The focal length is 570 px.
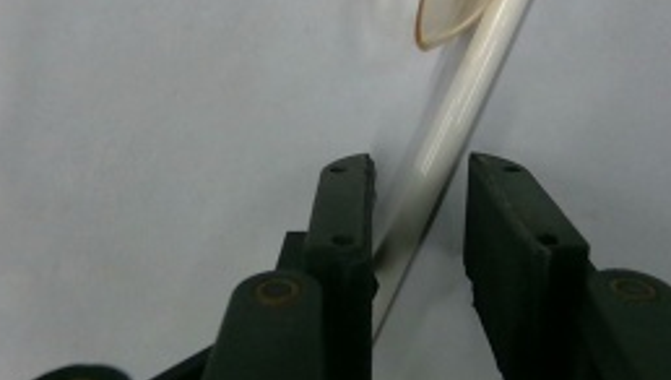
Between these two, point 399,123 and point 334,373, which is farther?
point 399,123

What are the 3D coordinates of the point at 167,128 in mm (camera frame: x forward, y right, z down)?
(116, -34, -12)

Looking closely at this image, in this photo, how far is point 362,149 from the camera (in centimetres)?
11.1

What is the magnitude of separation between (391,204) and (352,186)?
0.029 metres

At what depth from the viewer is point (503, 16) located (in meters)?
0.101

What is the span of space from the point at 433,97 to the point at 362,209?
0.122 ft

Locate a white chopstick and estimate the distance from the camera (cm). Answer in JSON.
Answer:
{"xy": [474, 76], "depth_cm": 10.5}

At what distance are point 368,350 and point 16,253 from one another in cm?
9.1

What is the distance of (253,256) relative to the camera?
11.9 centimetres

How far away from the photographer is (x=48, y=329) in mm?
130

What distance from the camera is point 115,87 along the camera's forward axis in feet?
0.381

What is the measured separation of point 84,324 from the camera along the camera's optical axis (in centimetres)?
12.8

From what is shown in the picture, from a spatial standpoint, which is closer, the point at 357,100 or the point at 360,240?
the point at 360,240

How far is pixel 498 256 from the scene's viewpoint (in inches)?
3.15

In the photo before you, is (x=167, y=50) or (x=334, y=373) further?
(x=167, y=50)

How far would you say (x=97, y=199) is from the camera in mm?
122

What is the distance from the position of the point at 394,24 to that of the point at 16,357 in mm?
110

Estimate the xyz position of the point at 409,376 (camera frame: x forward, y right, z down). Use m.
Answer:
(0.119, 0.016, 0.039)
